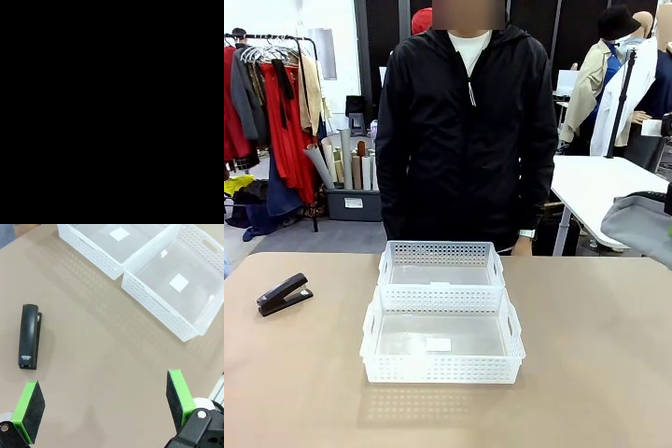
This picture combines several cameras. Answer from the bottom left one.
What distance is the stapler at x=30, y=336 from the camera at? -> Around 0.398 m
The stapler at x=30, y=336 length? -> Around 0.119 m
